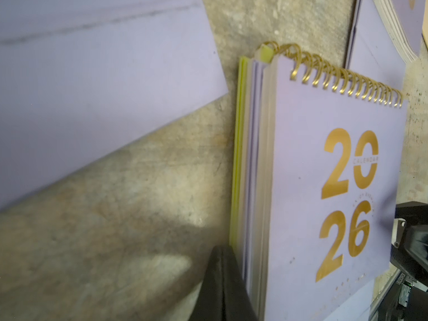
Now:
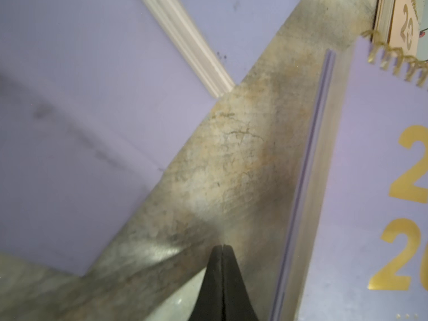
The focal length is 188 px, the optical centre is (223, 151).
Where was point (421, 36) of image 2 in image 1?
out of view
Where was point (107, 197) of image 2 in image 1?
out of view
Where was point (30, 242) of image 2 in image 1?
out of view
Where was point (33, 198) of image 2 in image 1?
out of view
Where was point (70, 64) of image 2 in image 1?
out of view
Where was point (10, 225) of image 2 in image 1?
out of view
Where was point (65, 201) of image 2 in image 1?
out of view
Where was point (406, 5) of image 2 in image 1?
out of view
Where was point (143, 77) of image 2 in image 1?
out of view
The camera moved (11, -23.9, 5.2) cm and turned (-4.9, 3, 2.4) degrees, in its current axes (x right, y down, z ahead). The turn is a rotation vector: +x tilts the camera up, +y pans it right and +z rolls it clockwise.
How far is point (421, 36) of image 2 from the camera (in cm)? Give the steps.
Match in image 1: out of view, so can't triangulate
Depth ≈ 42.2 cm
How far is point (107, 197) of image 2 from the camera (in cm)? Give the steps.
Match in image 1: out of view, so can't triangulate
Depth ≈ 6.2 cm
